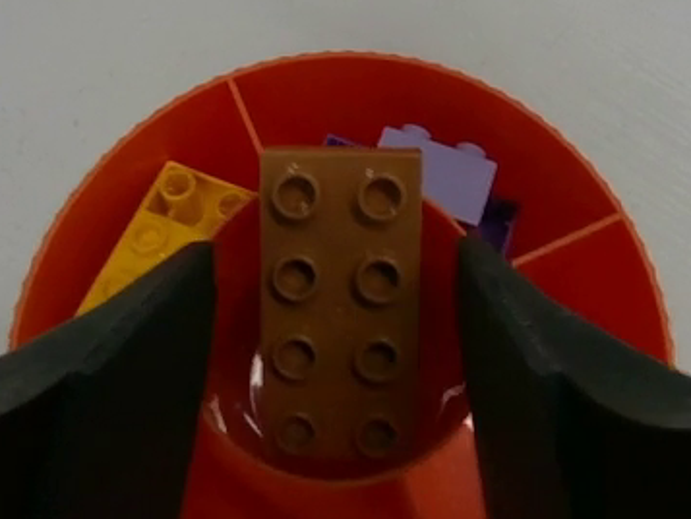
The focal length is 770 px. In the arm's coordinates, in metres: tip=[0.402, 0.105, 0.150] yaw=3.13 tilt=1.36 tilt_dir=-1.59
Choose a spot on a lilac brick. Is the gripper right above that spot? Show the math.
Lilac brick: pixel (459, 177)
Spot straight below the gripper: (335, 257)
Offset right in the picture ~ 0.032 m
Offset up in the picture ~ 0.035 m
Picture right, in the arm's axes = (cos(yaw), sin(yaw)) = (cos(3.13), sin(3.13)) = (-1.000, 0.012)
Picture up, in the arm's axes = (-sin(yaw), cos(yaw)) = (-0.012, -1.000)
Move = offset right * picture right + offset up * picture up = 0.032 * (-1.000, 0.012) + 0.035 * (-0.012, -1.000) = (-0.032, -0.035) m
Target = tip + move = (0.402, 0.105) + (-0.032, -0.035) = (0.370, 0.070) m
Distance to move = sqrt((-0.032)**2 + (-0.035)**2) = 0.047 m
Lined up (within 0.02 m)? 0.047 >= 0.02, so no
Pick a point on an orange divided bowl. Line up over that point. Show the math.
Orange divided bowl: pixel (407, 510)
Spot straight below the gripper: (335, 257)
Offset right in the picture ~ 0.015 m
Offset up in the picture ~ -0.044 m
Picture right, in the arm's axes = (cos(yaw), sin(yaw)) = (cos(3.13), sin(3.13)) = (-1.000, 0.012)
Picture up, in the arm's axes = (-sin(yaw), cos(yaw)) = (-0.012, -1.000)
Move = offset right * picture right + offset up * picture up = 0.015 * (-1.000, 0.012) + (-0.044) * (-0.012, -1.000) = (-0.014, 0.044) m
Target = tip + move = (0.402, 0.105) + (-0.014, 0.044) = (0.388, 0.149) m
Distance to move = sqrt((-0.014)**2 + 0.044**2) = 0.046 m
Lined up already (within 0.02 m)? 0.046 >= 0.02, so no
